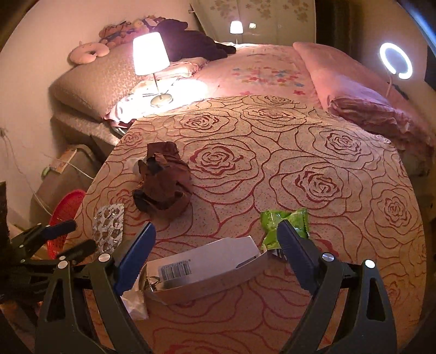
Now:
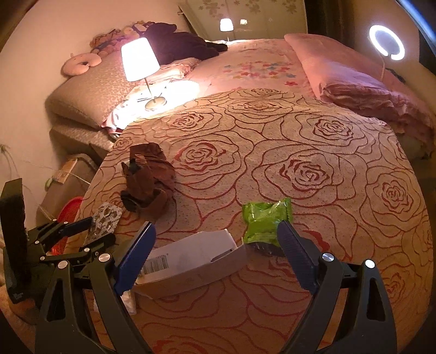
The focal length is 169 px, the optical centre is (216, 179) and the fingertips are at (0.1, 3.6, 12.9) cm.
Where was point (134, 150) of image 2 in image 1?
[152, 148]
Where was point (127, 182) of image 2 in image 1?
[140, 180]
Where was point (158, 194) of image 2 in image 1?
[180, 197]
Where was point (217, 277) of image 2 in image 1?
[236, 282]
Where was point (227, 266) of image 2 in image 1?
[249, 272]
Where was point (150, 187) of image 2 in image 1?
[172, 189]
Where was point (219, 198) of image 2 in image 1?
[238, 204]
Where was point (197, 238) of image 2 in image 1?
[222, 245]
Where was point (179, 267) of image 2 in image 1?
[202, 273]
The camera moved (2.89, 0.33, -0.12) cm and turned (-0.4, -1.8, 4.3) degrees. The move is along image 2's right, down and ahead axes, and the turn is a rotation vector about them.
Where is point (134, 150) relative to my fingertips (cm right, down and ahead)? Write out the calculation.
Same point in image 1: (152, 148)
Lens distortion: too large to triangulate
Depth ≈ 18.3 cm
Right of the camera ≈ -9.9 cm
Down from the camera ≈ -3.4 cm
Offset = (right, down, depth) - fingertips = (-9.9, -3.4, 18.3) - (0.1, 3.6, 12.9) = (-10.0, -7.0, 5.4) cm
Is that point where the fingertips would close? no
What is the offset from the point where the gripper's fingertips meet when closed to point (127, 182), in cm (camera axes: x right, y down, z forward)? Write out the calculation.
Same point in image 1: (140, 180)
Lens distortion: too large to triangulate
Depth ≈ 16.3 cm
Right of the camera ≈ -9.6 cm
Down from the camera ≈ 0.3 cm
Offset = (right, down, depth) - fingertips = (-9.6, 0.3, 16.3) - (0.1, 3.6, 12.9) = (-9.7, -3.3, 3.4) cm
Is that point where the fingertips would close? no
